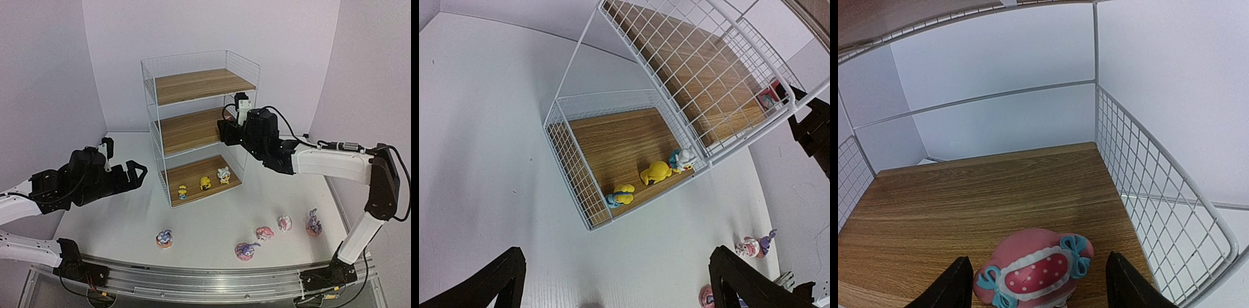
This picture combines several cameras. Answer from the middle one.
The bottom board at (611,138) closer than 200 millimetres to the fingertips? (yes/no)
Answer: No
